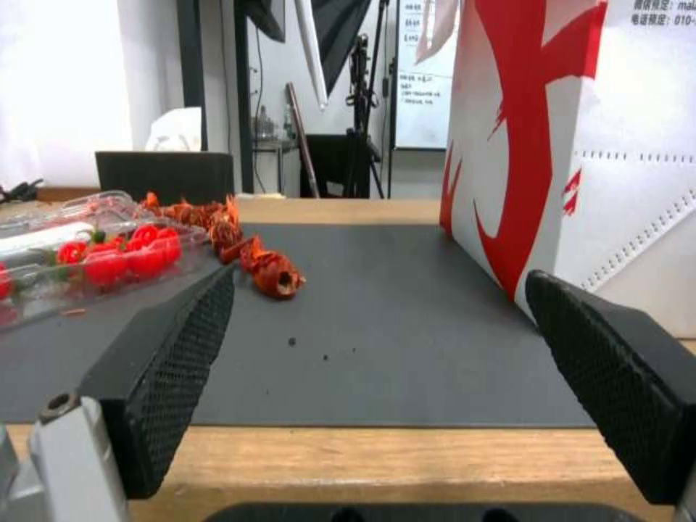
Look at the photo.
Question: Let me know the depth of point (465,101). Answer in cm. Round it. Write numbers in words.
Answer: Thirty-eight centimetres

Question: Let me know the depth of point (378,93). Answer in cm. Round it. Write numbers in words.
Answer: Two hundred sixty-six centimetres

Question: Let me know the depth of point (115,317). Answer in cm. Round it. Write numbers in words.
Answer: Twenty-seven centimetres

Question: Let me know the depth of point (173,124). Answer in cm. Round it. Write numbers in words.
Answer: Seventy-two centimetres

